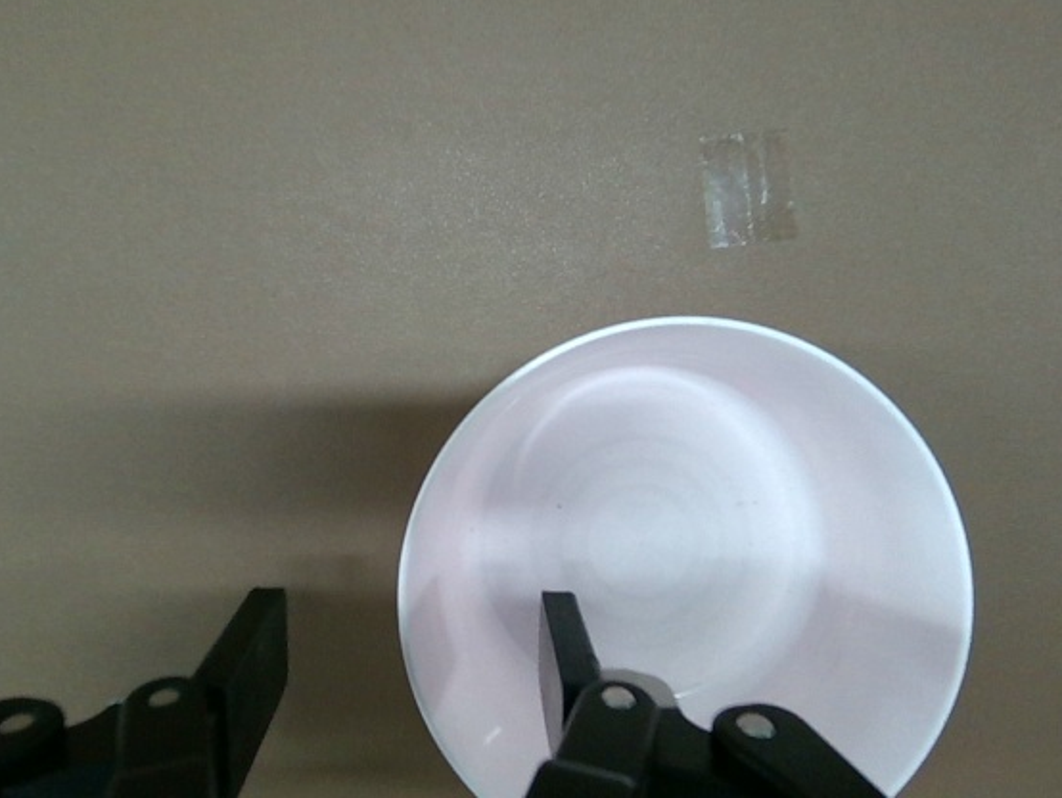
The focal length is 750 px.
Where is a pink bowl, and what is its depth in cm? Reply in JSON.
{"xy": [702, 528], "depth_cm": 19.7}
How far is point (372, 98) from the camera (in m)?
0.20
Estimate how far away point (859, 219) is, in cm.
19.4
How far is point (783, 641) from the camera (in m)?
0.19
